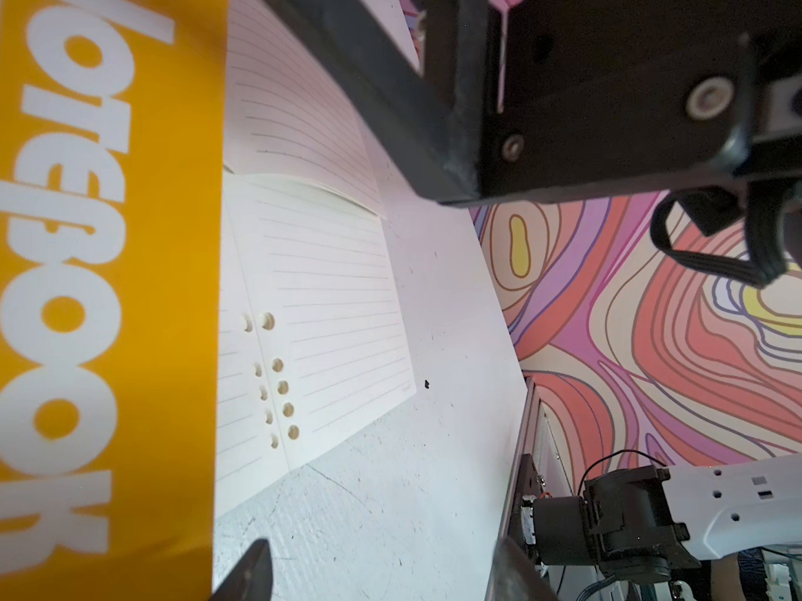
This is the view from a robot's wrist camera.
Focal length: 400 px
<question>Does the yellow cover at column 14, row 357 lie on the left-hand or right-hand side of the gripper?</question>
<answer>left</answer>
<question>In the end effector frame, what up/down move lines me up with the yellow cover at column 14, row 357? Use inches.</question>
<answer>up: 1.9</answer>
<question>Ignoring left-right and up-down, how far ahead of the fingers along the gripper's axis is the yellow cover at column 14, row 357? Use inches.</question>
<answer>0.4</answer>
